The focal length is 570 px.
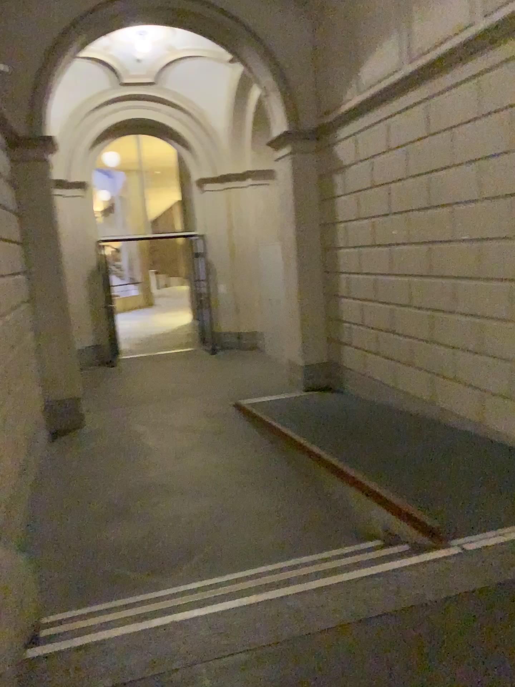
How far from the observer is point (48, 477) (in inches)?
190

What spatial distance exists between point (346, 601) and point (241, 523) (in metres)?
1.64

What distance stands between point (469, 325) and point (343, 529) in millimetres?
1893

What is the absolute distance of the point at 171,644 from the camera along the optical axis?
82.8 inches

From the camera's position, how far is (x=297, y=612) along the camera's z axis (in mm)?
2221

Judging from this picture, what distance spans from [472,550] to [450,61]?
3468 mm

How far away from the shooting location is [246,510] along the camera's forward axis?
13.2 feet

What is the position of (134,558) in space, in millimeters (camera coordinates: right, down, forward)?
(-744, 1353, 3467)

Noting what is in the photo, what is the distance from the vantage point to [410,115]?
4797 millimetres

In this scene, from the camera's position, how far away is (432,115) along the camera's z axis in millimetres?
4512

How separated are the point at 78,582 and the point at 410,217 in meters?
3.82

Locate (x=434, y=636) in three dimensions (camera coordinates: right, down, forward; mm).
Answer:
(640, 1077, 2045)

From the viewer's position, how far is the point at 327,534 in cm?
355

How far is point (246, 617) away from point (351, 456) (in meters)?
2.05

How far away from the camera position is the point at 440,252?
4652mm

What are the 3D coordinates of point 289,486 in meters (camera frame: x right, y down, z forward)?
(0.26, 1.15, 4.37)

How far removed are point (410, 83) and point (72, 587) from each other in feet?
14.8

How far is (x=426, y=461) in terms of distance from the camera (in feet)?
12.6
